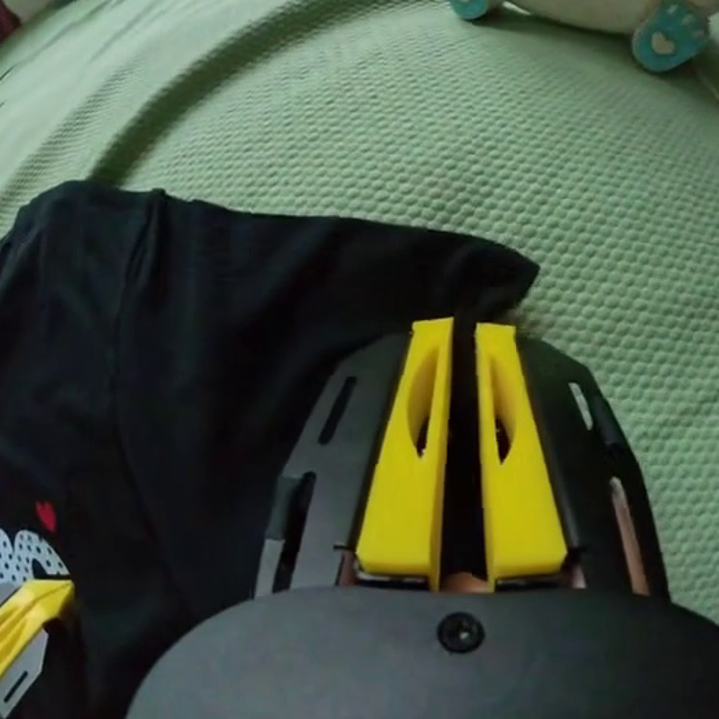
The camera's distance to the spot at 246,175 comes out to 198 millimetres.
The camera's distance to the spot at 549,167 comes out to 167 millimetres.
The straight-line distance between the spot at 260,278 and the spot at 578,94 is 220 millimetres.
